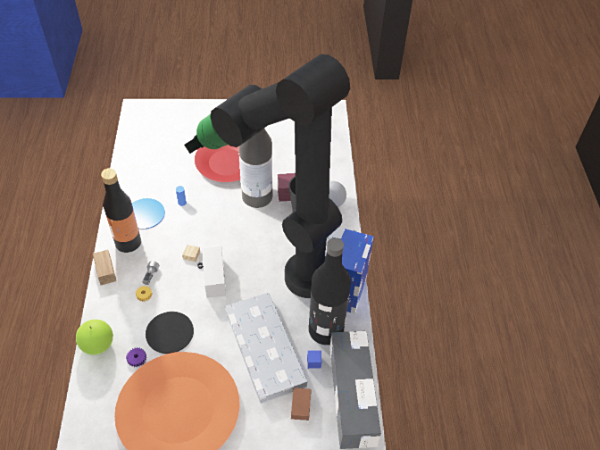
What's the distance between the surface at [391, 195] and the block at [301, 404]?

4.8 feet

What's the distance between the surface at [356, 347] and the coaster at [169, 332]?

1.3 feet

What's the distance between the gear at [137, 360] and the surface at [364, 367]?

1.5 feet

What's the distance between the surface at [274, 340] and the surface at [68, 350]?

3.5 feet

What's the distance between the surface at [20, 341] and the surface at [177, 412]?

3.6 feet

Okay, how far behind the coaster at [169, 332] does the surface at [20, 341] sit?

2.6 feet

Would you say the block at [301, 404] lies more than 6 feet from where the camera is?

no

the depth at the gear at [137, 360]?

4.6 feet

